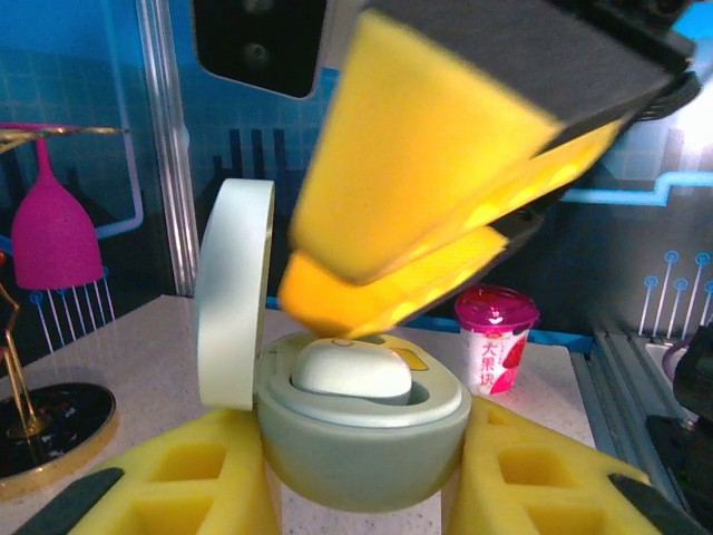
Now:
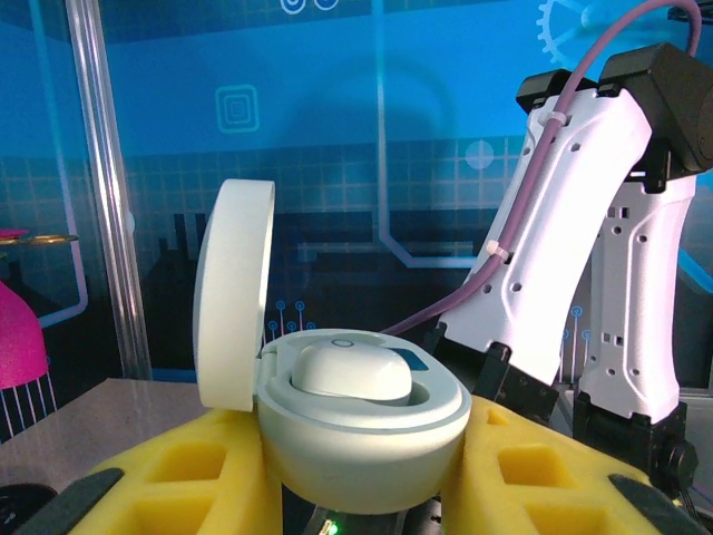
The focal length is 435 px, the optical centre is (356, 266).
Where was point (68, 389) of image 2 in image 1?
[125, 301]
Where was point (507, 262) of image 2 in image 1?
moved
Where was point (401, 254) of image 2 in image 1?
hidden
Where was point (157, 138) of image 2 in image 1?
hidden
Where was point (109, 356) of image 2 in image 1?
[163, 273]
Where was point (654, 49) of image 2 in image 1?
moved
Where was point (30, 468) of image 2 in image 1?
[90, 370]
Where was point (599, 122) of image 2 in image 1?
out of view
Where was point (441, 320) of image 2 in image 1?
moved
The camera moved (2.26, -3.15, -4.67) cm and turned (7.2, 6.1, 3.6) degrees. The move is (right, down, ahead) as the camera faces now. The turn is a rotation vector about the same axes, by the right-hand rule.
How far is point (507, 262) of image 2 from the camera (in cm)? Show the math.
In image 1: it moved, so can't triangulate
Depth ≈ 26.1 cm
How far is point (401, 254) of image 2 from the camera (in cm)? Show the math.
In image 1: hidden, so can't triangulate
Depth ≈ 72.5 cm
